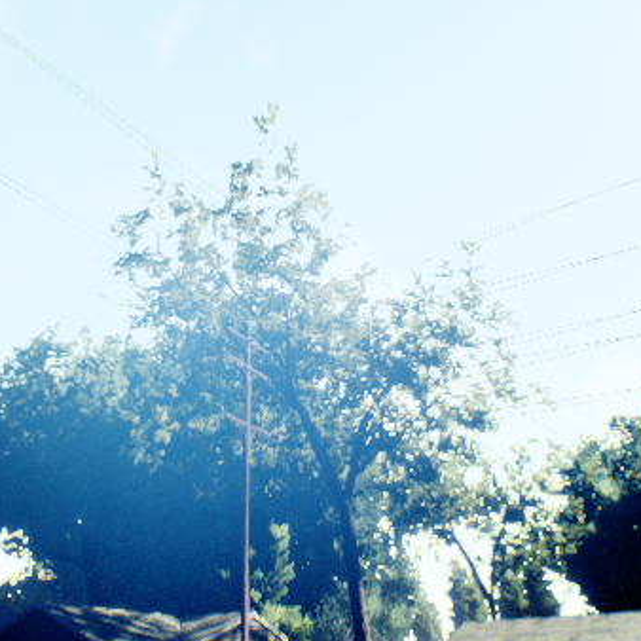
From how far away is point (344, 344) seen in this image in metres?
32.5

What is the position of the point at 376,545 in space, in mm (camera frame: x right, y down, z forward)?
(5305, 23402, 65713)

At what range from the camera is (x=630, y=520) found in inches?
2049

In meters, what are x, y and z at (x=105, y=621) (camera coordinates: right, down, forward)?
(-11.22, 15.36, 31.14)

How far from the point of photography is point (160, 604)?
63284 mm

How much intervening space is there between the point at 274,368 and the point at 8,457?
112 feet

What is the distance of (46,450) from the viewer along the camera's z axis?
2304 inches

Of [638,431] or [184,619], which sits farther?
[638,431]

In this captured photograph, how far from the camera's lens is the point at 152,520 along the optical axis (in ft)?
174

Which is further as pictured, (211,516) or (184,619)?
(211,516)

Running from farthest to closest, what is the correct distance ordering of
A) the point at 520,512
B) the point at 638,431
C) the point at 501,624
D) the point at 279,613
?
the point at 638,431 → the point at 279,613 → the point at 520,512 → the point at 501,624

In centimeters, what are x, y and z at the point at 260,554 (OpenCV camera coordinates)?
(-572, 2078, 5501)

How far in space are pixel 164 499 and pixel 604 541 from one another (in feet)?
124

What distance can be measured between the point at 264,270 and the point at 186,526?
31.2 m

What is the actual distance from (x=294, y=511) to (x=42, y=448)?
2496 centimetres

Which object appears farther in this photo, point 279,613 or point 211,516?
point 211,516

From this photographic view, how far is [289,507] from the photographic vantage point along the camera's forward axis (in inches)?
2428

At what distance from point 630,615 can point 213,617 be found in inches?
856

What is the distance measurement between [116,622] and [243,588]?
21.4m

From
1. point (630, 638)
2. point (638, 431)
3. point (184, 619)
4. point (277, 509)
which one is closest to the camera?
point (630, 638)

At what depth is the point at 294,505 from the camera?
61.5m

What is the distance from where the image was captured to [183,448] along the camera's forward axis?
56.5 metres

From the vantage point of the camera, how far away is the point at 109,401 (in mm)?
58310
